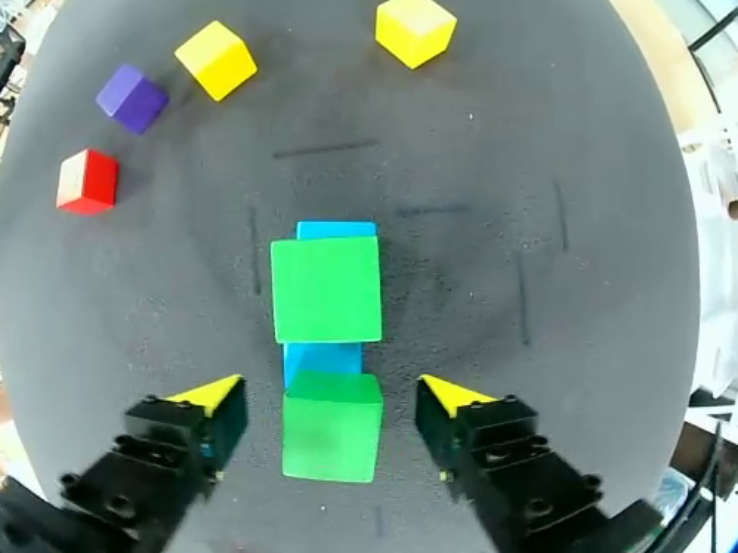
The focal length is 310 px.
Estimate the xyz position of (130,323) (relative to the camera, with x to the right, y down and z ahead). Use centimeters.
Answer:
(-13.6, 2.8, 14.0)

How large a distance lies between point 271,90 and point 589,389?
0.836ft

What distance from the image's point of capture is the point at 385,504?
0.145 m

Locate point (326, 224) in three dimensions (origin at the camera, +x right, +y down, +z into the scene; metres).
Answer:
(-0.017, -0.021, 0.121)

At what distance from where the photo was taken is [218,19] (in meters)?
0.141

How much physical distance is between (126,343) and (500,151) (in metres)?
0.237

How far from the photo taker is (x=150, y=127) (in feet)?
0.459

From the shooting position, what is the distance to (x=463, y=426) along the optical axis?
0.242 ft

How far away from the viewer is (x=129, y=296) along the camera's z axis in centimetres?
14.0

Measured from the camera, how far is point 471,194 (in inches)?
5.73

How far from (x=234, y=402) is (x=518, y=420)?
0.287ft

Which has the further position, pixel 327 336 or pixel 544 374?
pixel 544 374

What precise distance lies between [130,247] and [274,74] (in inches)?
5.08

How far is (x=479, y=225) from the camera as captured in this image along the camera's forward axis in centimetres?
14.6

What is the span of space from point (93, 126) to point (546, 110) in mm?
305

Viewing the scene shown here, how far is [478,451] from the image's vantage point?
0.068 m

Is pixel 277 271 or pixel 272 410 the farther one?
pixel 272 410

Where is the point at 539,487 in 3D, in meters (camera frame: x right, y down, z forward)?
(0.040, 0.048, 0.051)

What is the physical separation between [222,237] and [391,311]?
0.090m

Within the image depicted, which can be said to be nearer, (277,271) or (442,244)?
(277,271)

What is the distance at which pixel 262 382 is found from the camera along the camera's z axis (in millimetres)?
143
